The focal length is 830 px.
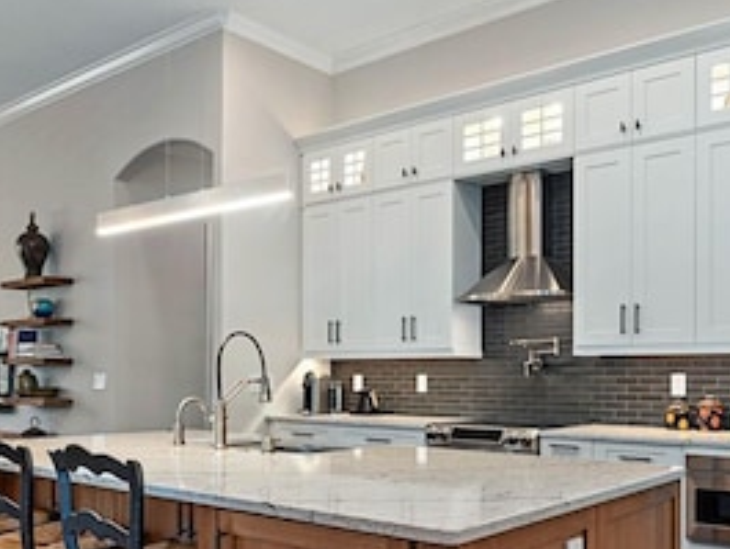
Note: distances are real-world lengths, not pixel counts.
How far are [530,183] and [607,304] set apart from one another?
3.06ft

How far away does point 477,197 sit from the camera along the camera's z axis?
214 inches

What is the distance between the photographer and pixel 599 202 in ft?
14.9

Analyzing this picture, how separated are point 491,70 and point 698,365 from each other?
92.8 inches

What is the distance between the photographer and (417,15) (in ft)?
18.8

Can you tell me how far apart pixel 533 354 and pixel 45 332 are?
13.5ft

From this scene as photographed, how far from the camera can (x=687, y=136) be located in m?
4.24

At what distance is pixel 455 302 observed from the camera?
5195 millimetres

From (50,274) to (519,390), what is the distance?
404 centimetres

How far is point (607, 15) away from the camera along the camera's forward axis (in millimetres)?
5061

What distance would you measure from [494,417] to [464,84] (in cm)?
222

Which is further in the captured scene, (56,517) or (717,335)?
(717,335)

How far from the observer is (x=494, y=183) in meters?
5.34

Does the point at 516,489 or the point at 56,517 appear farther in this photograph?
the point at 56,517

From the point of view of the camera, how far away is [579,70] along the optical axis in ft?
15.4

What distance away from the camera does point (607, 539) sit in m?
2.14

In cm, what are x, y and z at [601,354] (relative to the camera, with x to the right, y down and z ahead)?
(134, 46, 457)

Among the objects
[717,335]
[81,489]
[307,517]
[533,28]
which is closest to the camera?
[307,517]

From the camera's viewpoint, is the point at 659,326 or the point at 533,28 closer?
the point at 659,326

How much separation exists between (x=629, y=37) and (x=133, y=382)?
4218 mm

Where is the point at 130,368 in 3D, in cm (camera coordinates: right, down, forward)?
(-177, 74, 640)

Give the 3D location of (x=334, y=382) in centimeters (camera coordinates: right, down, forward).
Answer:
(-21, 81, 607)

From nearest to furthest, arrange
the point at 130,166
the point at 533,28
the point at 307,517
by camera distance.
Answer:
1. the point at 307,517
2. the point at 533,28
3. the point at 130,166
